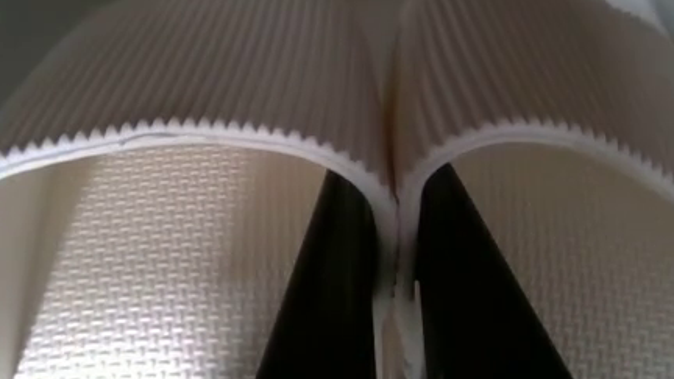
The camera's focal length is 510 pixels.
Operator: the depth at the point at [80, 283]? Use mm. Format: JSON
Robot: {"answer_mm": 176}
Operator: In the actual world, the point at [44, 323] is how far from the point at [80, 283]? Use mm. Format: JSON
Robot: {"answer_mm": 16}
Operator: Depth to the point at [44, 323], please. Use mm. Format: JSON
Robot: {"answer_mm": 167}
Operator: Estimate the distance between the camera and the point at [85, 278]. Use mm. Format: JSON
Robot: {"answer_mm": 176}
Operator: What depth does the camera see the point at [94, 287] at? Use mm. Format: JSON
Robot: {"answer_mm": 173}
Operator: the depth at the point at [61, 322]? Use mm. Format: JSON
Robot: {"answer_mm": 168}
Operator: For this image, determine the depth of the point at [70, 269]. Use mm. Format: JSON
Robot: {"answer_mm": 180}
Operator: Please report the distance between the lens and the point at [11, 255]. Use mm. Format: JSON
Robot: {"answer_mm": 164}
